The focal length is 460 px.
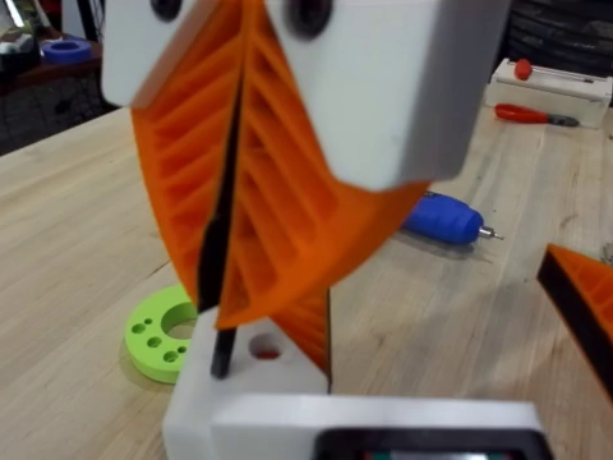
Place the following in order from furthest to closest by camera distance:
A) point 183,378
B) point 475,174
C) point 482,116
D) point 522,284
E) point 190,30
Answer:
point 482,116, point 475,174, point 522,284, point 183,378, point 190,30

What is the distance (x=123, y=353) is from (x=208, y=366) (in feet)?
0.750

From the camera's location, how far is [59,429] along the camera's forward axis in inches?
11.86

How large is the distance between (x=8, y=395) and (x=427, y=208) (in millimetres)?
374

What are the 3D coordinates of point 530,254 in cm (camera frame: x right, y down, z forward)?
(22.6, 2.5, 46.0)

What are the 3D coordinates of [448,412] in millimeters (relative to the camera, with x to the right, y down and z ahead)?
(31, 39, 99)

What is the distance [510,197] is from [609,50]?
92.9 centimetres

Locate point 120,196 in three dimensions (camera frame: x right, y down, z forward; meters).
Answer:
(-0.205, -0.037, 0.525)

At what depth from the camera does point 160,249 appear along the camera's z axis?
449 mm

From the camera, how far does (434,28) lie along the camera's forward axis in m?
0.081

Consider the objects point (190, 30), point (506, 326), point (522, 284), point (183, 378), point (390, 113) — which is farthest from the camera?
point (522, 284)

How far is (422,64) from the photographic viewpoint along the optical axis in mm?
83

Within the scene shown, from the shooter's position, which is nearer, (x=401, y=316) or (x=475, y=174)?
(x=401, y=316)

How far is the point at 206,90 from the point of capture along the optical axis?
13.0 cm

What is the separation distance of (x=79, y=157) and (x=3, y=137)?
7.127 feet

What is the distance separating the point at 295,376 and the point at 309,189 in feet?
0.170

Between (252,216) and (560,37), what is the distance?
4.606 ft

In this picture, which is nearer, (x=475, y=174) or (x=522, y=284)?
(x=522, y=284)

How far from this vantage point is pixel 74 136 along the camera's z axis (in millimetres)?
644

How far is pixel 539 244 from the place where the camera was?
47.4cm

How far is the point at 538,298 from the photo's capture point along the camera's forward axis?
0.408 meters

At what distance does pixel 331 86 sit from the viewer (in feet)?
0.308

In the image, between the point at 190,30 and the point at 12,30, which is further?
the point at 12,30
